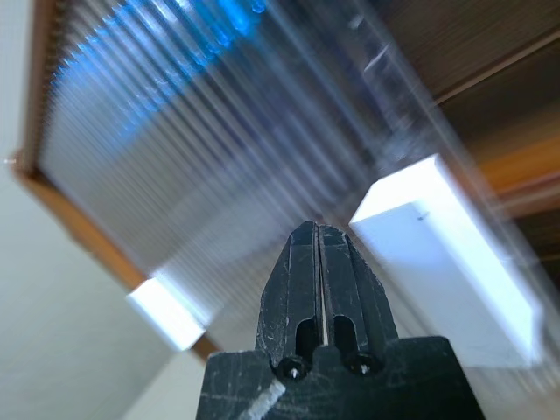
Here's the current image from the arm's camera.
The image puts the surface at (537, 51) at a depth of 117 millimeters.
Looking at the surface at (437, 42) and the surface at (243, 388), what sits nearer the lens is the surface at (243, 388).
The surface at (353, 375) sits 60 millimeters from the camera.
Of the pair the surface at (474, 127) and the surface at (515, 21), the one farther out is the surface at (474, 127).
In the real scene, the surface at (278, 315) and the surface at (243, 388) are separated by 19 millimeters, point to point.
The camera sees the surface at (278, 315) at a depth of 76 millimeters.
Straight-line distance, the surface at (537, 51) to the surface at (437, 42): 32 millimeters.
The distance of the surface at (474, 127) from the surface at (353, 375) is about 120 millimeters.
